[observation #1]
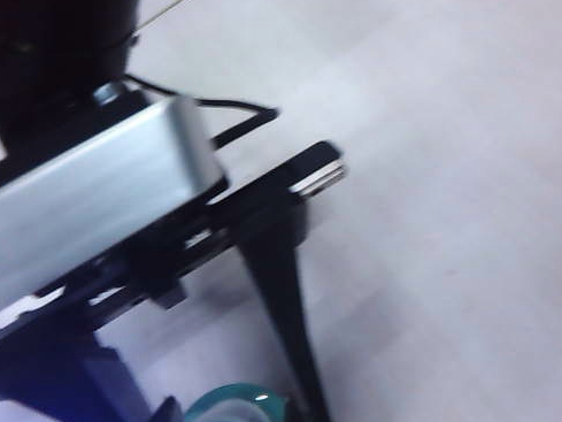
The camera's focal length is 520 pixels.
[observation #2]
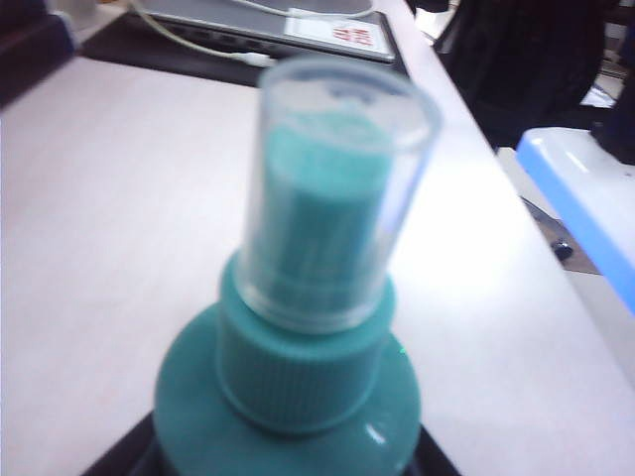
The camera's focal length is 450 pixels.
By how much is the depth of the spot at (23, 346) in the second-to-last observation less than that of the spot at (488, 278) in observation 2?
4.1cm

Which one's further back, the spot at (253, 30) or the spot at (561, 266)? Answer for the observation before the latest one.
the spot at (253, 30)

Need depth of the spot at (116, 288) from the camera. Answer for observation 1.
19.6cm

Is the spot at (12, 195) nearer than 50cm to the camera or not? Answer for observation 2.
yes

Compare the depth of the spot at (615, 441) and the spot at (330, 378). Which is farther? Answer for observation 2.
the spot at (615, 441)

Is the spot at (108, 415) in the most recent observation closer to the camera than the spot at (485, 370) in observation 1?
yes

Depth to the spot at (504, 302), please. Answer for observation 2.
20.0cm

